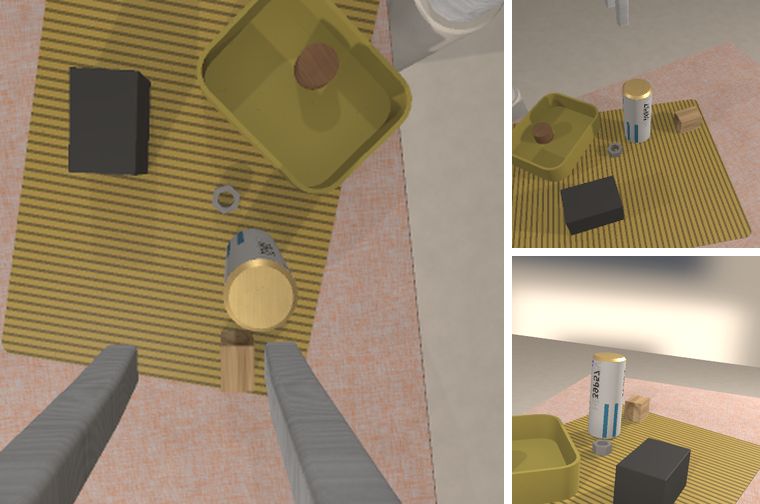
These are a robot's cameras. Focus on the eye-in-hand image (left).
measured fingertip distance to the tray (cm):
31.9
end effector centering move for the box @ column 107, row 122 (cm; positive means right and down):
[-9.8, -9.9]
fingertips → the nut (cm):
28.2
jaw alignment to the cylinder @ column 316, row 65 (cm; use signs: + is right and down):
[8.6, -15.3]
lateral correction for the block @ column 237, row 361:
right
